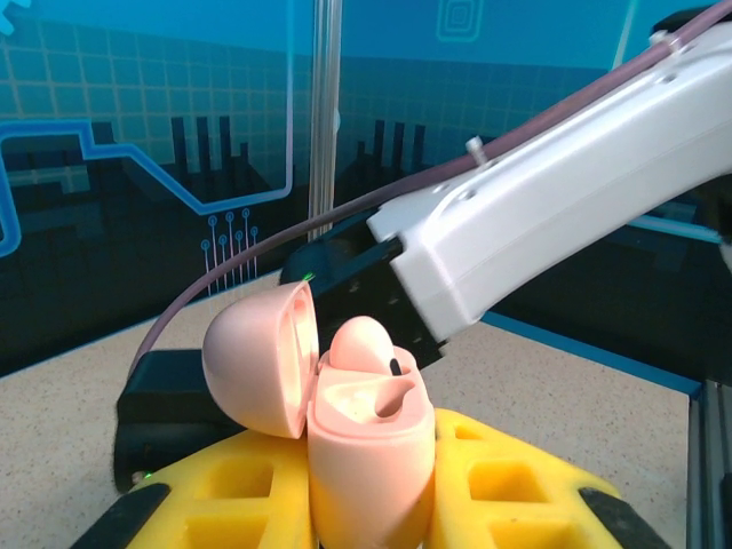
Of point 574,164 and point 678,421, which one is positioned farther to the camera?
point 678,421

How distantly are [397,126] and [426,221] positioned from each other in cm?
68.9

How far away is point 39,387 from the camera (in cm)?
52.8

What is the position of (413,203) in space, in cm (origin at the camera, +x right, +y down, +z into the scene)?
(2.2, -3.2, 20.4)

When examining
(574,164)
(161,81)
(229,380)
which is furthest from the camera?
(161,81)

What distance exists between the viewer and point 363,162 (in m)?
0.89

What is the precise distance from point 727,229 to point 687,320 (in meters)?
0.47

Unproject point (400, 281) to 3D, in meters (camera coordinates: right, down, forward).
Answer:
(0.014, 0.003, 0.180)

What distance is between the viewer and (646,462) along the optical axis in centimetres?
48.5

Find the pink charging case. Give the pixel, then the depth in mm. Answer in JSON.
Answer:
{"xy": [366, 446], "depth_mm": 61}

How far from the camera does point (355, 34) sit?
81.6 centimetres

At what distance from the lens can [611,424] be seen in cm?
53.8

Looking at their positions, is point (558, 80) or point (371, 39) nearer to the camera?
point (558, 80)

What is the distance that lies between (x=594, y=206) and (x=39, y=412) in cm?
57.9

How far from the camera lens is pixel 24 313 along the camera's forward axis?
56.7 centimetres

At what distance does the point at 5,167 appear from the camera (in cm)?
50.9

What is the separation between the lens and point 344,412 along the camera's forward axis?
0.230 feet

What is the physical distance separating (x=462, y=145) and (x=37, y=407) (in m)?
0.70
